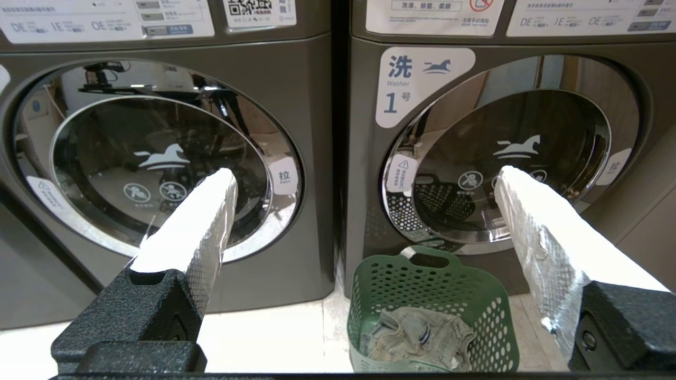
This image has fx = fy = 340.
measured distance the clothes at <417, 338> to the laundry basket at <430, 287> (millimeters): 149
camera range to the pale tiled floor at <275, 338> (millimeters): 1053
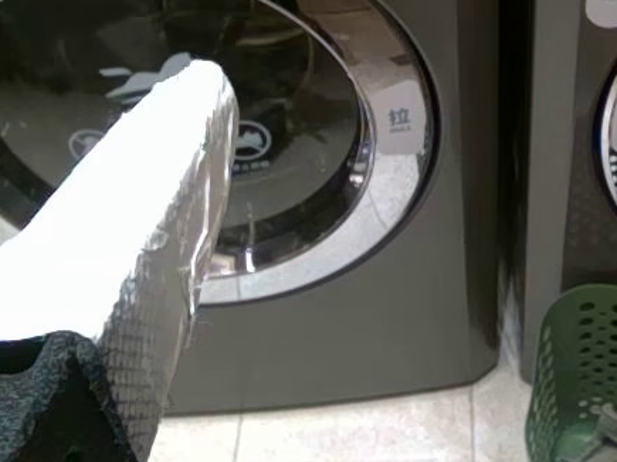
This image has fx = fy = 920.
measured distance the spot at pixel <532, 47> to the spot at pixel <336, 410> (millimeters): 707
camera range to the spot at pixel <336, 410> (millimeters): 1396
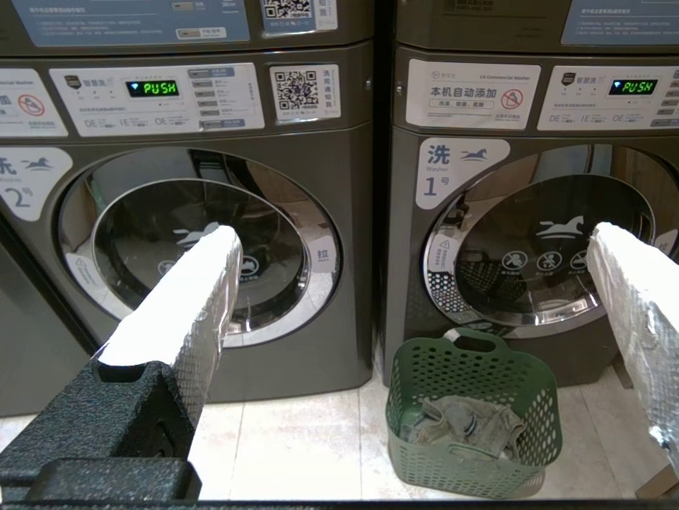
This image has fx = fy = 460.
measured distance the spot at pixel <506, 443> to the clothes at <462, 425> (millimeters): 127
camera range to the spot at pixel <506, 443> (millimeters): 1166
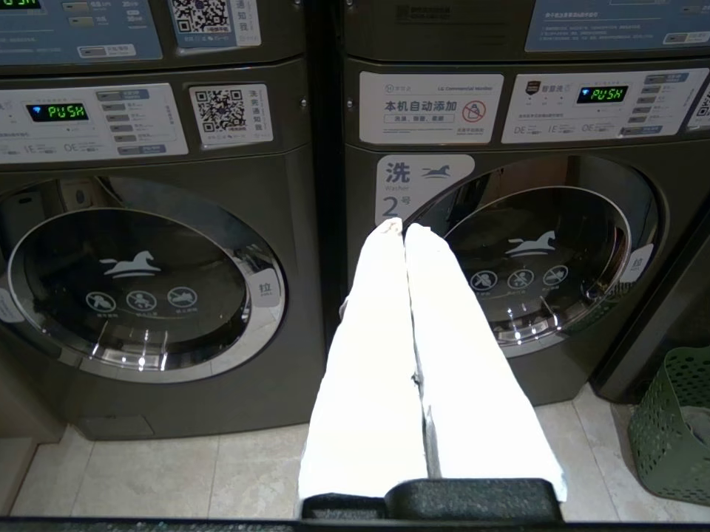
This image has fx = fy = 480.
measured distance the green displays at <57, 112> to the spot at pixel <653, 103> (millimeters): 815
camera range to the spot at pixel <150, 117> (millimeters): 647
